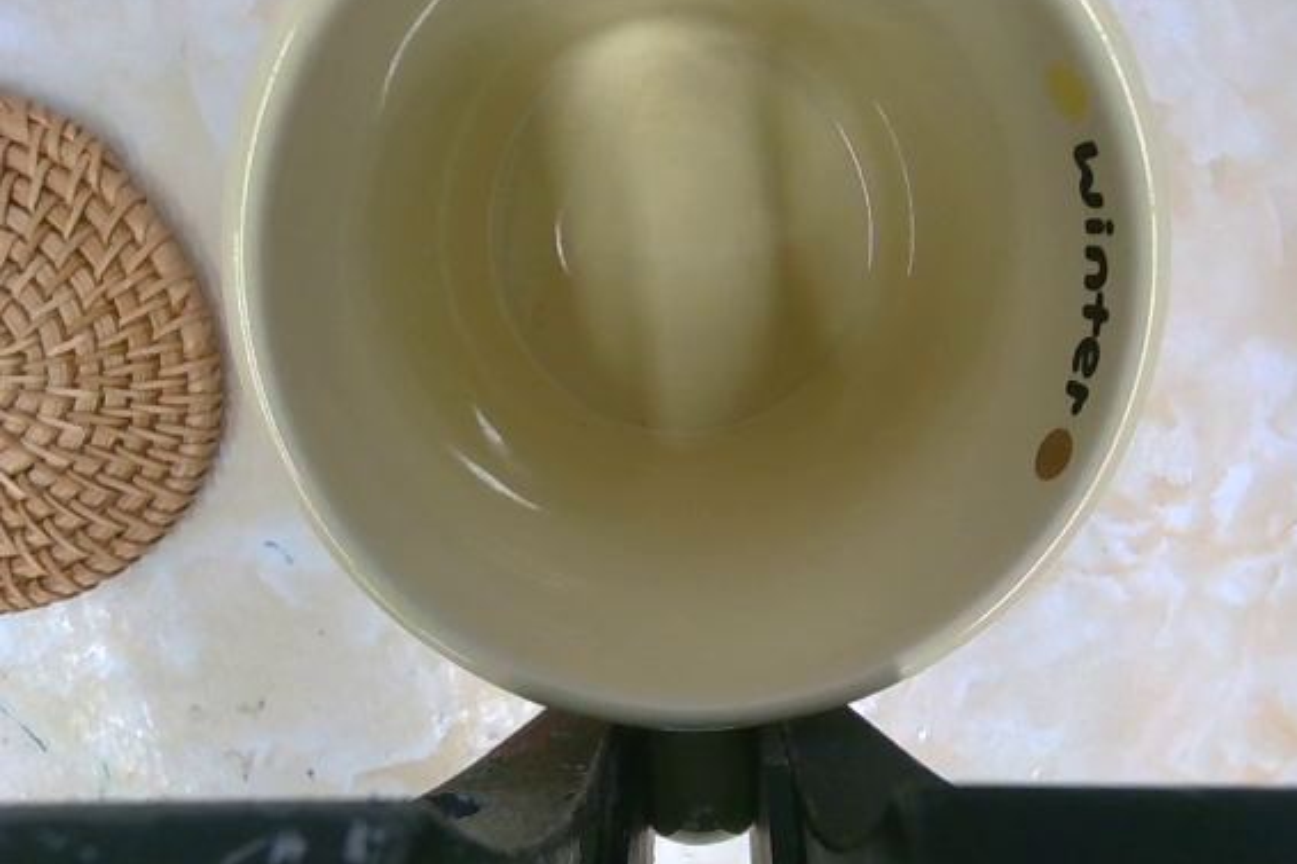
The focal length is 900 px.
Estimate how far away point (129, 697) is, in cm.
18.6
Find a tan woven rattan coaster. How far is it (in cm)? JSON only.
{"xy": [108, 356], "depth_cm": 16.8}
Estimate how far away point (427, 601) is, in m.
0.09
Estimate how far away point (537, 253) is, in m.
0.14
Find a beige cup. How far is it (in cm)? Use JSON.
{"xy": [695, 303], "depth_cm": 14.9}
